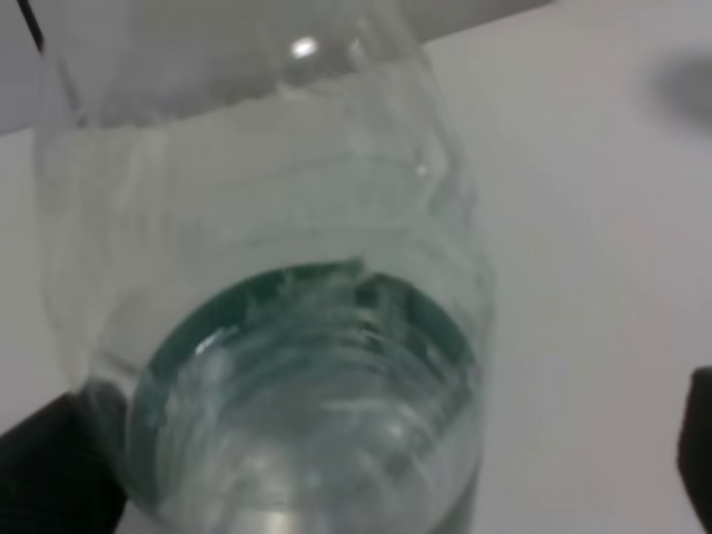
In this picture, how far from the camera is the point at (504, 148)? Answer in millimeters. About 269 millimetres from the camera.
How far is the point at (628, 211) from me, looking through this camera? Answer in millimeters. Estimated at 232 millimetres.
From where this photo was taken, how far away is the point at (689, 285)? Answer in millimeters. Depth: 202 millimetres.
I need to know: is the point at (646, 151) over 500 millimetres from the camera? nope
